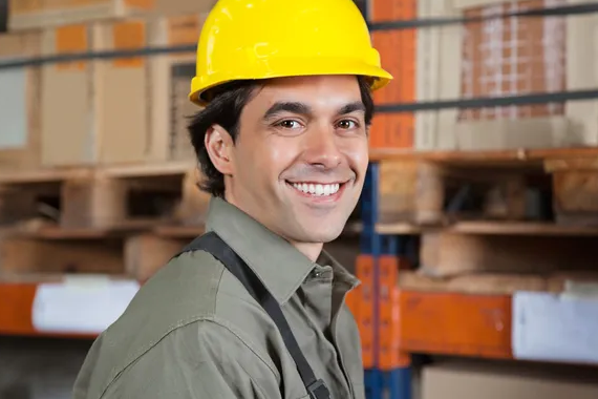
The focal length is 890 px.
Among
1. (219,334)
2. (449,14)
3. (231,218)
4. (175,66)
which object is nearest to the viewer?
(219,334)

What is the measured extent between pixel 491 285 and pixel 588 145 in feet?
1.99

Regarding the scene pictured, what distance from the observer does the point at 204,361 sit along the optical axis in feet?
5.36

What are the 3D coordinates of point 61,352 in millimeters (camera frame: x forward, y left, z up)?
(4568, 1226, -787)

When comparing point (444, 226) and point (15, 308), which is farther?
point (15, 308)

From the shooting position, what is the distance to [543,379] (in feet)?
10.5

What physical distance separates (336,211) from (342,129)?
0.64 ft

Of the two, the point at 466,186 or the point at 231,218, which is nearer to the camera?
the point at 231,218

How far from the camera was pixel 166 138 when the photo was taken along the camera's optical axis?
397 cm

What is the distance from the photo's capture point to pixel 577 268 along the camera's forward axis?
3739mm

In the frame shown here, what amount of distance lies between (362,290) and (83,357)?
1.78 m

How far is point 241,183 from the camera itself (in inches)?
82.0

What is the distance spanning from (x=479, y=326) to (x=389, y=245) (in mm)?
471

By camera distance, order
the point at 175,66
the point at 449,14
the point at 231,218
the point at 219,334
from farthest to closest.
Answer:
the point at 175,66, the point at 449,14, the point at 231,218, the point at 219,334

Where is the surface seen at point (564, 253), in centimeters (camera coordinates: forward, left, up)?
(378, -114, -23)

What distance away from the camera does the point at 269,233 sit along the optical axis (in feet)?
6.72

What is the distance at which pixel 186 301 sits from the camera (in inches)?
68.6

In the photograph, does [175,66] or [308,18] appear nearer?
[308,18]

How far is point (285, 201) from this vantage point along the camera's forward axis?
202cm

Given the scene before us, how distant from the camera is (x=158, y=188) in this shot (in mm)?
4457

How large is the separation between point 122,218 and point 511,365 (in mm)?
1922

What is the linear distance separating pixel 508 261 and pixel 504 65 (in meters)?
0.90

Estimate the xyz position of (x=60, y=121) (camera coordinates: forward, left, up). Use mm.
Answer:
(4183, 1128, 369)
